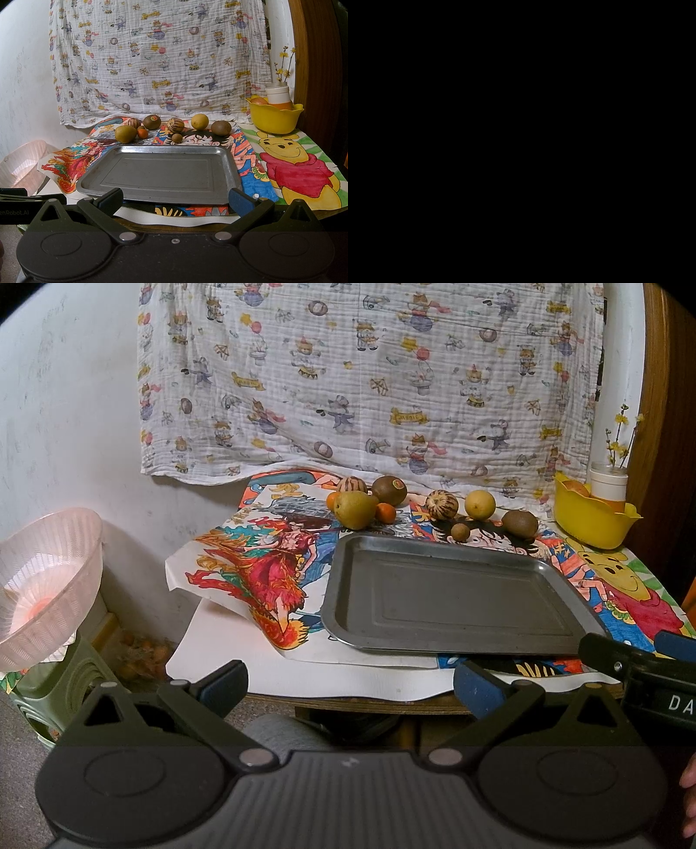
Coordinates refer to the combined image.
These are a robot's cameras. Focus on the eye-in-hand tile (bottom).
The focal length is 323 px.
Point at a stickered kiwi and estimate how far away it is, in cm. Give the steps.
Pixel: (389, 488)
Edge pixels: (372, 484), (407, 495)
Size in the image = sqrt((407 - 372)^2 + (495 - 484)^2) = 37 px
Physical size ≈ 5.9 cm
Depth = focal length * physical size / size in the image = 323 * 5.9 / 37 = 51.5 cm
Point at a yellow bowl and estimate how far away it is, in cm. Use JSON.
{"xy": [586, 523], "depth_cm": 47.1}
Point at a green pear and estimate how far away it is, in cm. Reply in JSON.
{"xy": [356, 510], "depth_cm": 41.9}
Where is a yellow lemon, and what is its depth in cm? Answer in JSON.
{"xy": [479, 504], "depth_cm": 50.4}
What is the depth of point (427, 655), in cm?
25.3
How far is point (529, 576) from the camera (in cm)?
38.2
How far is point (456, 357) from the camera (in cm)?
45.4
